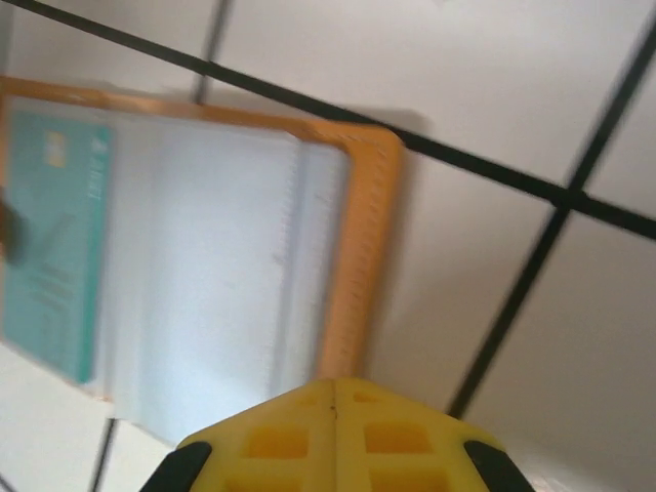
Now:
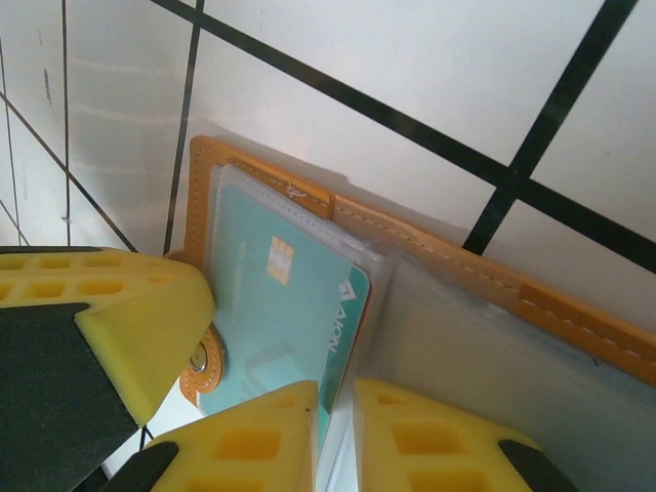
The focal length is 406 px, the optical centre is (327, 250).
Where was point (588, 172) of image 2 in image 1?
[237, 51]
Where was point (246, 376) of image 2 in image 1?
[48, 277]
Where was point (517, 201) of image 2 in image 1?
[209, 78]
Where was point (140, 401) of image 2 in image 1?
out of view
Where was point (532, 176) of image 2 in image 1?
[214, 61]
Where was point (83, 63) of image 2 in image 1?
out of view
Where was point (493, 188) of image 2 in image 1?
[197, 73]
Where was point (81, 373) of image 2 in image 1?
out of view
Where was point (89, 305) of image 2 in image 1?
out of view
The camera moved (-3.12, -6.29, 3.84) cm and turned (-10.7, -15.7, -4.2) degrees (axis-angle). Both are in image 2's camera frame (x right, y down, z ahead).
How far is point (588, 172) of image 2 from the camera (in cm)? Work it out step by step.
In image 1: (237, 51)
Lens distortion: small
Without the rotation = (237, 51) rotated by (10.7, 15.7, 4.2) degrees = (365, -52)
Disparity in y = -52 − 172 = -224 px
Pixels from centre = -52 − 250 = -302 px
Depth = (focal length × move down − pixels from centre × move ahead) ÷ disparity = (406 × (-6.29) − (-302) × 3.84) ÷ (-224) = (-2553.74 − (-1159.68)) ÷ (-224) = -1394.06 ÷ (-224) = 6.2 cm
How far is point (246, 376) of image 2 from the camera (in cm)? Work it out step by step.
In image 1: (48, 277)
Lens distortion: small
Without the rotation = (48, 277) rotated by (10.7, 15.7, 4.2) degrees = (189, 188)
Disparity in y = 188 − 376 = -188 px
Pixels from centre = 188 − 250 = -62 px
Depth = (focal length × move down − pixels from centre × move ahead) ÷ disparity = (406 × (-6.29) − (-62) × 3.84) ÷ (-188) = (-2553.74 − (-238.08)) ÷ (-188) = -2315.66 ÷ (-188) = 12.3 cm
